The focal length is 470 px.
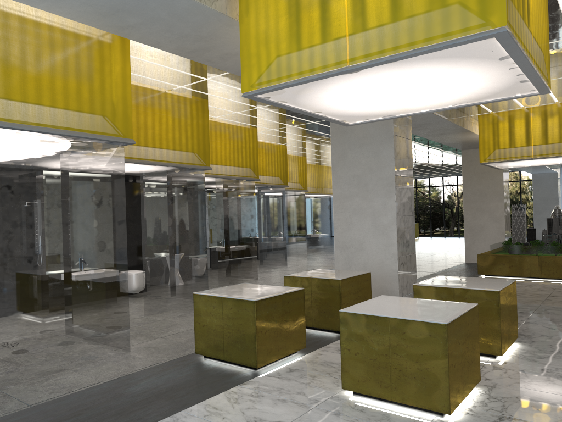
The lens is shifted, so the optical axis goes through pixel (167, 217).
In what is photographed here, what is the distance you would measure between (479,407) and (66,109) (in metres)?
7.14

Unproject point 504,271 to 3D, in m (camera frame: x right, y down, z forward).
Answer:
(12.04, 1.89, 16.75)

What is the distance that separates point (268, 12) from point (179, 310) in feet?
27.1

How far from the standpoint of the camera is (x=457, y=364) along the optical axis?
18.5 ft

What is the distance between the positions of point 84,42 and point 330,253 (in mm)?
25490

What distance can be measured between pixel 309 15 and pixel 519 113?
14556 millimetres

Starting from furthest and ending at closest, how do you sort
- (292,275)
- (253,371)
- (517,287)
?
(517,287) → (292,275) → (253,371)

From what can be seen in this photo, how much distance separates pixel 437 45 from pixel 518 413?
4398mm

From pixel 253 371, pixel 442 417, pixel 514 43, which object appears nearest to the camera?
pixel 514 43

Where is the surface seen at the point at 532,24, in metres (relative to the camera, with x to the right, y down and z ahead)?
(4.41, -2.33, 5.65)

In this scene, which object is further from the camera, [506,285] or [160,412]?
[506,285]

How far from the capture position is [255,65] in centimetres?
643

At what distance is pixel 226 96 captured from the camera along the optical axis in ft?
44.0

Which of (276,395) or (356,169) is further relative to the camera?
(356,169)

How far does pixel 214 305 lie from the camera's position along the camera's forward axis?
7796 millimetres

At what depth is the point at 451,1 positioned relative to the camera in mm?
4759

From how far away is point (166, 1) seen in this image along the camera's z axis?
6.32 metres

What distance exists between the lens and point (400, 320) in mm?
5724

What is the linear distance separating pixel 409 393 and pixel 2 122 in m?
6.51

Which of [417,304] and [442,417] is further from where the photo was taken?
[417,304]

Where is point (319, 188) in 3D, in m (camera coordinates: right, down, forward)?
(10.37, -2.00, 31.83)

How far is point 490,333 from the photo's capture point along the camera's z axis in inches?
299

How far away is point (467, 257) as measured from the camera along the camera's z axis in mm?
22312
